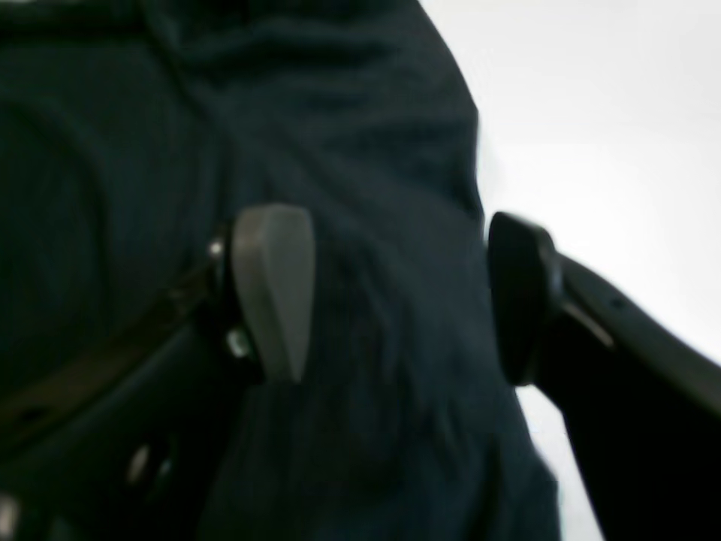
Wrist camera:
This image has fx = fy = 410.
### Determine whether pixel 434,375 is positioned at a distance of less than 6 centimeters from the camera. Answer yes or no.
no

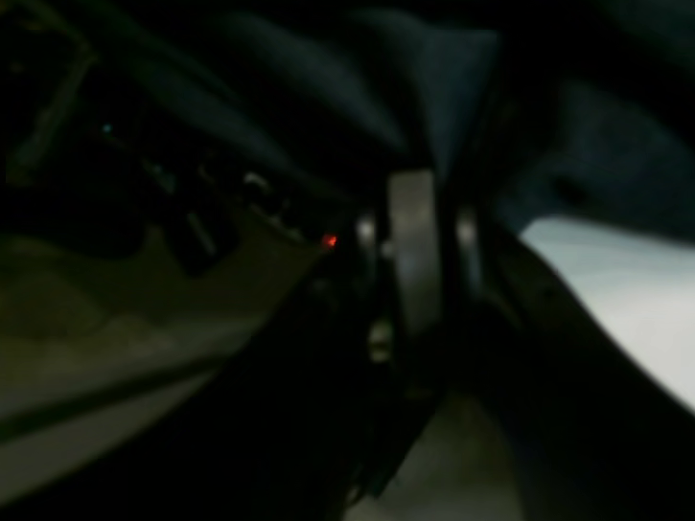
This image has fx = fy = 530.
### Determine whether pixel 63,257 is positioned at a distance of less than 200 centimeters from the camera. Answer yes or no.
yes

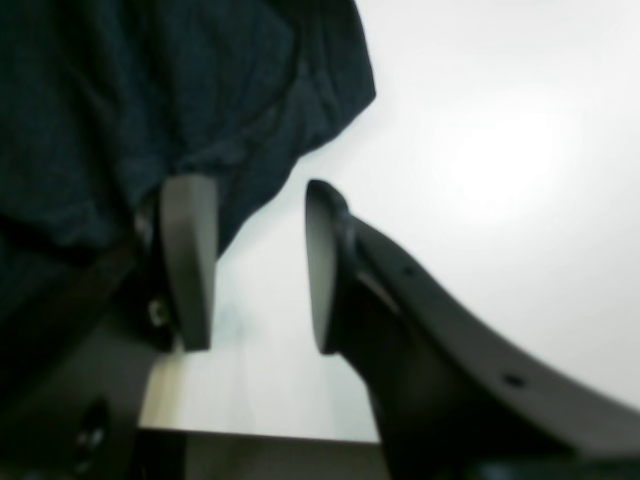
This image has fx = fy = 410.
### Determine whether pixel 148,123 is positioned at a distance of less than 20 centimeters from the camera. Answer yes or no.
yes

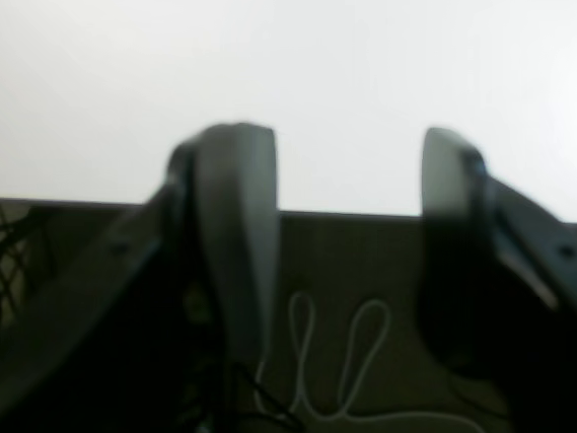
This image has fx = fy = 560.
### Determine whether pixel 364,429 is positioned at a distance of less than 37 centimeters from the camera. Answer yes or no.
no

